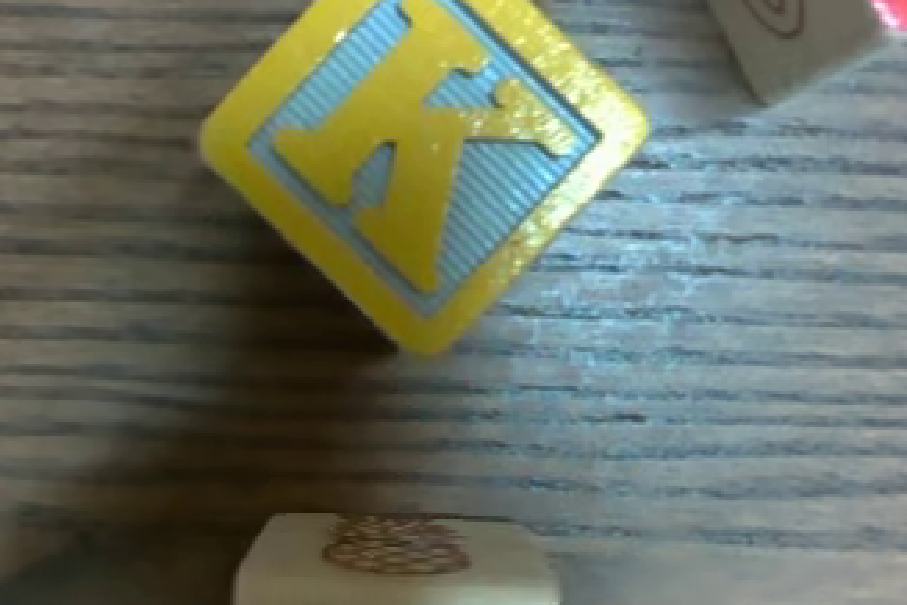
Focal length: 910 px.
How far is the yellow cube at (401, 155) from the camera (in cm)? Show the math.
Real span: about 2.9 cm
Opposite edges: (309, 253), (537, 11)
Span in pixels = sqrt((537 - 309)^2 + (253 - 11)^2) = 332 px
Depth = focal length * real span / span in pixels = 910 * 2.9 / 332 = 7.9 cm
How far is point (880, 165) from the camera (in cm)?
10.8
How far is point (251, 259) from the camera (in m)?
0.110
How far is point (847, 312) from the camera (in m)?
0.109
